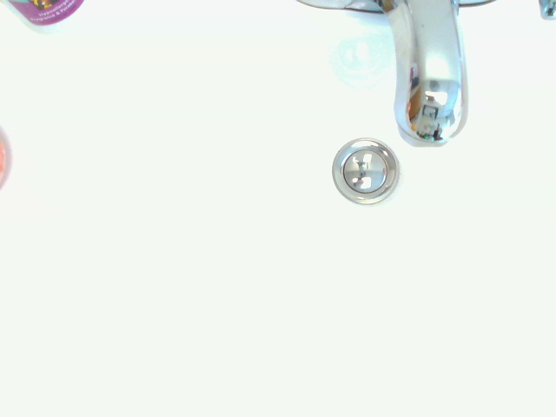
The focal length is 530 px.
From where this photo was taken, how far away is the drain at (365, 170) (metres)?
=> 0.475 meters.
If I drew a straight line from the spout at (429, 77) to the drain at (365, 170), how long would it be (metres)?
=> 0.095 meters.
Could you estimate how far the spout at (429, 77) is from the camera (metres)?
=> 0.437 meters.
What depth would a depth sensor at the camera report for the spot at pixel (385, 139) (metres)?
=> 0.481 meters.
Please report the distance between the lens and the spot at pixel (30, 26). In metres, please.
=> 0.502 meters.
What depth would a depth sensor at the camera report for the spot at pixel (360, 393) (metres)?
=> 0.467 meters.
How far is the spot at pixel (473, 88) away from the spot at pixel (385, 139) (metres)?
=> 0.090 meters.
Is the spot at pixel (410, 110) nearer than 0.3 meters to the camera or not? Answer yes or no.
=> No.
